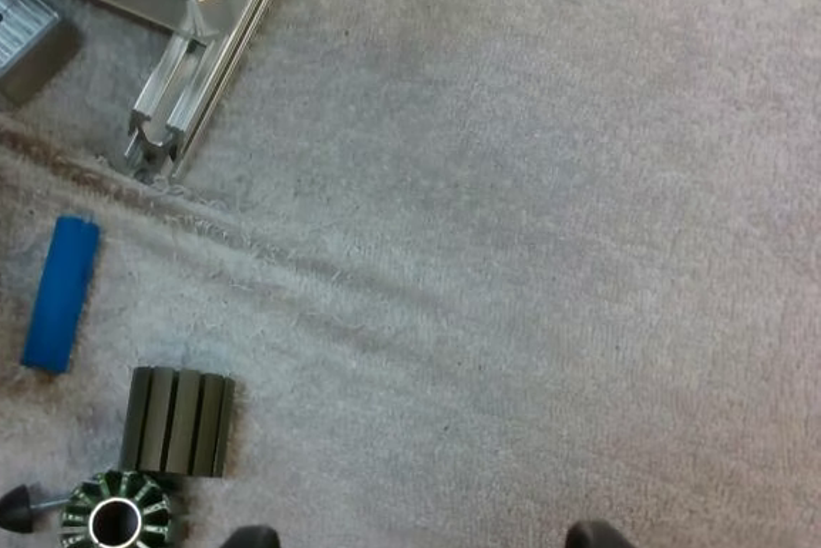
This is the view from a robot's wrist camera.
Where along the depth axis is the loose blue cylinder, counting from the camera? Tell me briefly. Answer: Along the camera's viewing axis, the loose blue cylinder is 358 mm out.
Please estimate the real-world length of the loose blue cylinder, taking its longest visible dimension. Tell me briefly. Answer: The longest side of the loose blue cylinder is approximately 66 mm.
